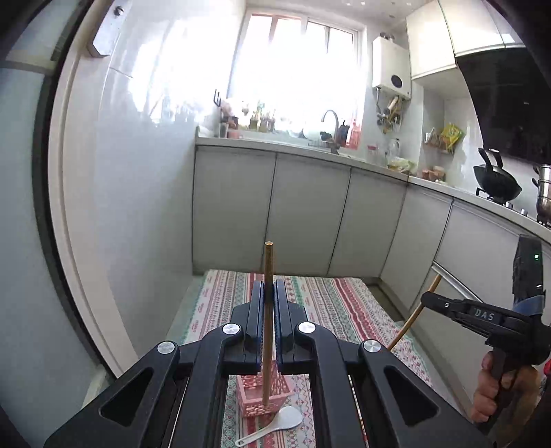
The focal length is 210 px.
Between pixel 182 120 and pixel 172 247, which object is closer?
pixel 182 120

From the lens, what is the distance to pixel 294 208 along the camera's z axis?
42.54 inches

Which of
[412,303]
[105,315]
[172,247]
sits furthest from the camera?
[412,303]

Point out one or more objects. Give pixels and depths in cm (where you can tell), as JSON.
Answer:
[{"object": "wooden chopstick", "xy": [268, 265]}, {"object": "pink perforated basket", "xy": [257, 396]}, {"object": "glossy white wall", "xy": [138, 207], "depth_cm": 49.1}, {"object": "patterned tablecloth", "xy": [330, 303], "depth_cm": 62.6}, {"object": "tap", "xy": [336, 131], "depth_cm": 132.5}, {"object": "white spoon", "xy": [286, 419]}]

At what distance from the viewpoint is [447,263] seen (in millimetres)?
715

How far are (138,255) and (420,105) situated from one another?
77.34 inches

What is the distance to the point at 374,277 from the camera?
4.236ft

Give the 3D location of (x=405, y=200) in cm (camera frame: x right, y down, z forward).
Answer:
(82.7, -19.5, 108.8)

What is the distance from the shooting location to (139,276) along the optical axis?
525mm

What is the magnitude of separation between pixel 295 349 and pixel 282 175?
1.002 meters

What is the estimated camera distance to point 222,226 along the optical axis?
1.097 metres

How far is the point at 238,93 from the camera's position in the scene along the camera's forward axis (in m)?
1.418

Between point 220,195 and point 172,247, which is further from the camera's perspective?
point 220,195

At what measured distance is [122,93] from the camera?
289 mm

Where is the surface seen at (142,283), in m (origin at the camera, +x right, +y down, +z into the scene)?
(-0.382, 0.153, 0.540)

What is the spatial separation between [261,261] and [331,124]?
103.9 centimetres

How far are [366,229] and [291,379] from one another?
1.006 metres

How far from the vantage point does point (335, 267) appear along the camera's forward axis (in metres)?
1.229
